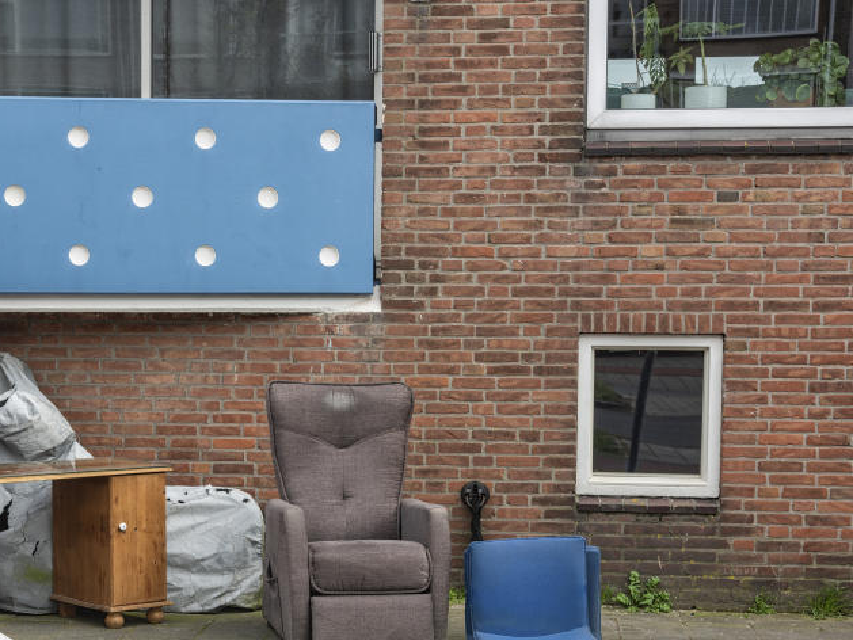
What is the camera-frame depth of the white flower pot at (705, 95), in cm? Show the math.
Opposite edges: (683, 97), (727, 97)
Actual span parallel to the image plane ≈ 21.5 cm
Span in pixels = 727 - 683 = 44 px
Focal length ≈ 1540 px
Distance from the camera = focal length · actual span / span in pixels = 1540 · 21.5 / 44 = 752.5 cm
